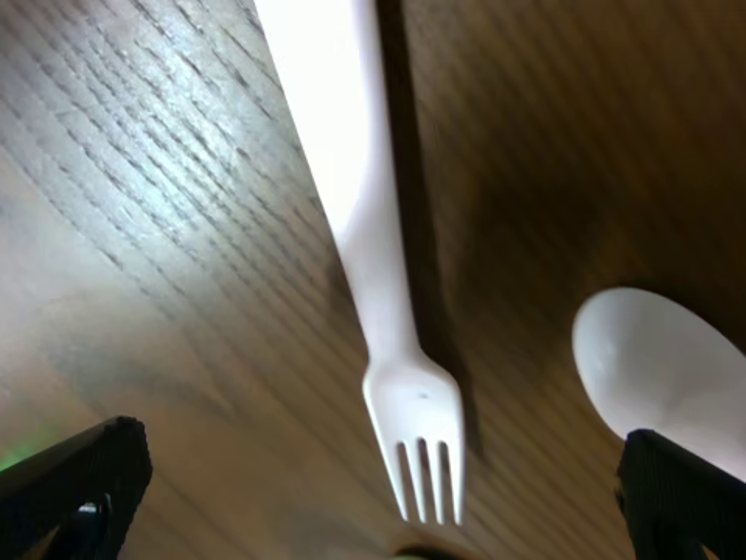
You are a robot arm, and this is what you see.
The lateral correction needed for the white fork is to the left.
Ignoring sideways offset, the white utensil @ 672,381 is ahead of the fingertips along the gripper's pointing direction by 24 mm.
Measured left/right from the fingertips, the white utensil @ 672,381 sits 68 mm right.
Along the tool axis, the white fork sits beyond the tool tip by 33 mm.
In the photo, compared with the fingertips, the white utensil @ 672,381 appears higher.
